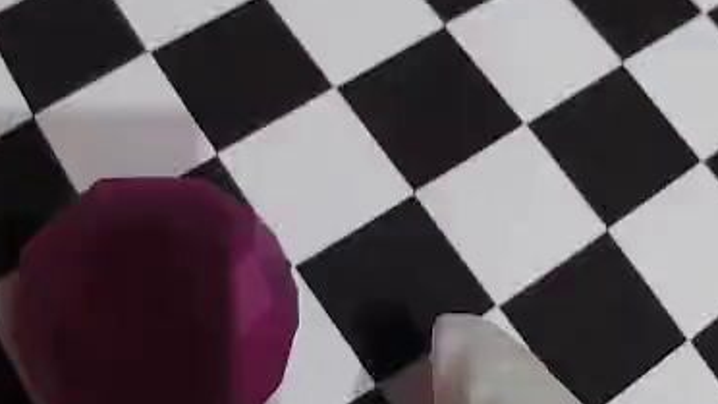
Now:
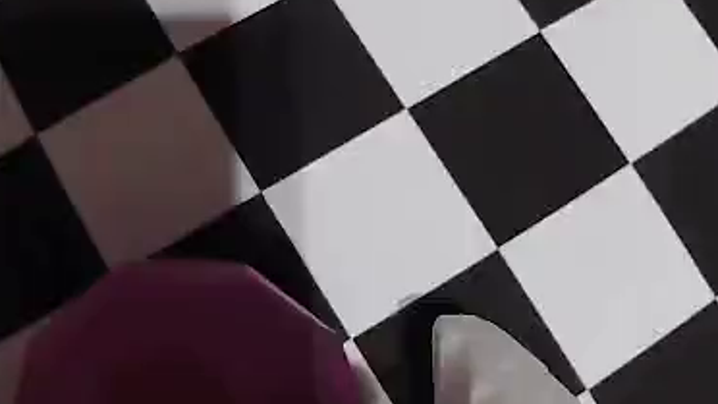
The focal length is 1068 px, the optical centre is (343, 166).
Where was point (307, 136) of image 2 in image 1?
[255, 111]
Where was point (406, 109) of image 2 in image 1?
[334, 87]
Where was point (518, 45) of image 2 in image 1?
[426, 38]
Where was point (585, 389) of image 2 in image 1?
[495, 305]
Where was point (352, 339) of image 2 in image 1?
[293, 266]
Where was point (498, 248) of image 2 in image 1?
[415, 192]
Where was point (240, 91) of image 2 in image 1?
[199, 79]
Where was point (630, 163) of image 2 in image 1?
[525, 123]
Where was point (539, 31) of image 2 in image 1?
[444, 26]
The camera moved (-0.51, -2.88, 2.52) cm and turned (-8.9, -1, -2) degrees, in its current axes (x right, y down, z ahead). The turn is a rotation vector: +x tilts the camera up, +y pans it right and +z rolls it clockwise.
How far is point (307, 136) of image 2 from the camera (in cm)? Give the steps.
Same point in image 1: (255, 111)
Lens distortion: small
Corrected for the turn = (255, 111) rotated by (8.9, 1, 2) degrees = (277, -61)
Shift in y = -61 - 136 = -197 px
Pixels from centre = -61 - 166 = -227 px
Depth = (focal length * move down - pixels from centre * move ahead) / shift = (1068 * (-2.88) - (-227) * 2.52) / (-197) = (-3075.84 - (-572.04)) / (-197) = -2503.8 / (-197) = 12.7 cm
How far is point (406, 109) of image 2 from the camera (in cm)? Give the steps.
Same point in image 1: (334, 87)
Lens distortion: small
Corrected for the turn = (334, 87) rotated by (8.9, 1, 2) degrees = (358, -83)
Shift in y = -83 - 109 = -192 px
Pixels from centre = -83 - 166 = -249 px
Depth = (focal length * move down - pixels from centre * move ahead) / shift = (1068 * (-2.88) - (-249) * 2.52) / (-192) = (-3075.84 - (-627.48)) / (-192) = -2448.36 / (-192) = 12.8 cm
